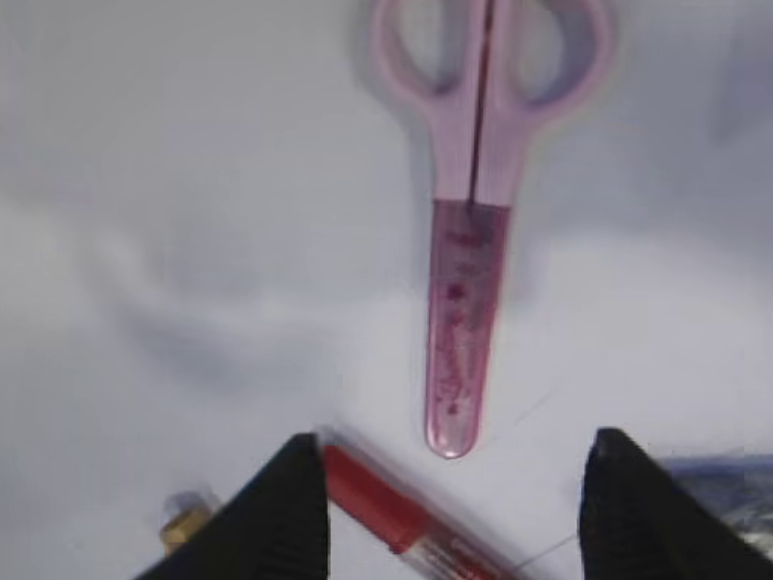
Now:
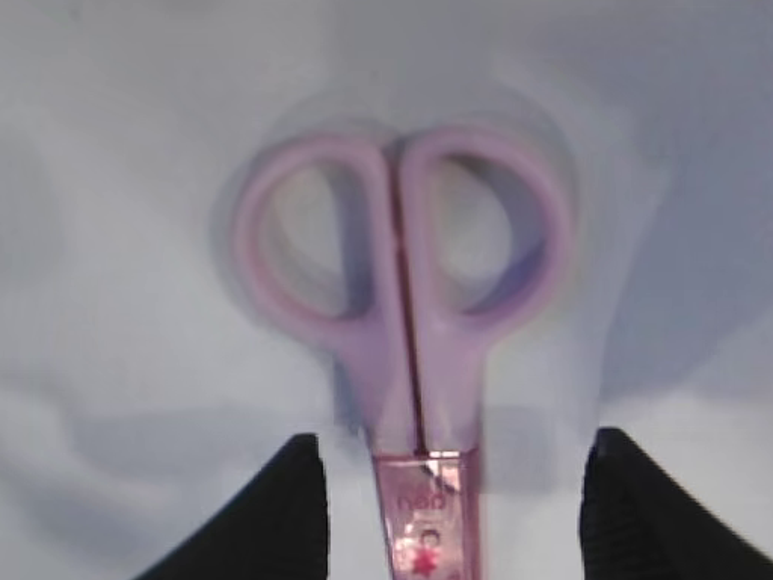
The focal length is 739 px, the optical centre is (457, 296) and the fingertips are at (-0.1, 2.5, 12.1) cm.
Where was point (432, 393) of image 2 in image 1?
[485, 158]
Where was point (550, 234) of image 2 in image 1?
[594, 52]
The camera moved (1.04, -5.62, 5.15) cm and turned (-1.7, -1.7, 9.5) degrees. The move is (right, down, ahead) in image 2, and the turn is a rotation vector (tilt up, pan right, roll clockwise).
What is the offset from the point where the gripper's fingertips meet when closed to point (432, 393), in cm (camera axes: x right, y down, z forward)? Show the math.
Match in image 1: (485, 158)
Lens distortion: small
With the camera's turn undone = (485, 158) rotated by (1.7, 1.7, -9.5) degrees = (482, 131)
Parallax in y = 131 − 393 = -262 px
Pixels from centre = 131 − 296 = -165 px
Depth = (focal length × move down − pixels from centre × move ahead) ÷ parallax = (739 × (-5.62) − (-165) × 5.15) ÷ (-262) = (-4153.18 − (-849.75)) ÷ (-262) = -3303.43 ÷ (-262) = 12.6 cm
Right of the camera = (x − centre x) × depth ÷ focal length = (432 − 457) × 12.6 ÷ 739 = -0.4 cm
Down from the camera = (y − centre y) × depth ÷ focal length = (393 − 296) × 12.6 ÷ 739 = 1.7 cm
Offset = (right, down, depth) − fingertips = (-0.4, 1.7, 12.6) − (-0.1, 2.5, 12.1) = (-0.3, -0.8, 0.5) cm
Between the fingers? maybe
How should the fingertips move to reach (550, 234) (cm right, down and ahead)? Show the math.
Match in image 1: (594, 52)
Lens distortion: small
With the camera's turn undone = (594, 52) rotated by (1.7, 1.7, -9.5) degrees = (574, 5)
Parallax in y = 5 − 234 = -229 px
Pixels from centre = 5 − 296 = -291 px
Depth = (focal length × move down − pixels from centre × move ahead) ÷ parallax = (739 × (-5.62) − (-291) × 5.15) ÷ (-229) = (-4153.18 − (-1498.65)) ÷ (-229) = -2654.53 ÷ (-229) = 11.6 cm
Right of the camera = (x − centre x) × depth ÷ focal length = (550 − 457) × 11.6 ÷ 739 = 1.5 cm
Down from the camera = (y − centre y) × depth ÷ focal length = (234 − 296) × 11.6 ÷ 739 = -1.0 cm
Offset = (right, down, depth) − fingertips = (1.5, -1.0, 11.6) − (-0.1, 2.5, 12.1) = (1.6, -3.5, -0.5) cm
Between the fingers? no
